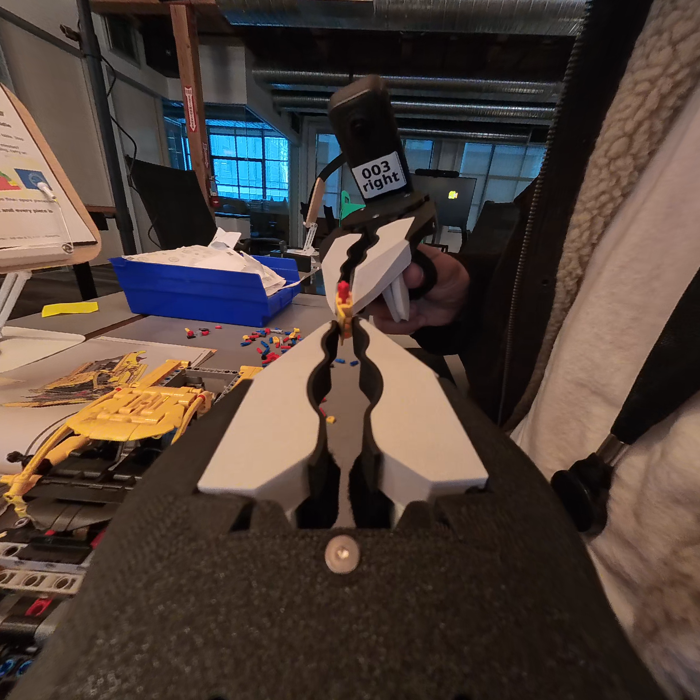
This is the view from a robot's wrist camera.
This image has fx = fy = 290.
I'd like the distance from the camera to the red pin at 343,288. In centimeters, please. 13.2
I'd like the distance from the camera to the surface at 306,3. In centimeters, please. 262.4
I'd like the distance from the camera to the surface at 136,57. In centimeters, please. 413.1
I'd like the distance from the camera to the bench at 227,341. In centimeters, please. 48.6
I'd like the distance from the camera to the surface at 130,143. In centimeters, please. 428.5
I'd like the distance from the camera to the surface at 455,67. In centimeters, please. 418.4
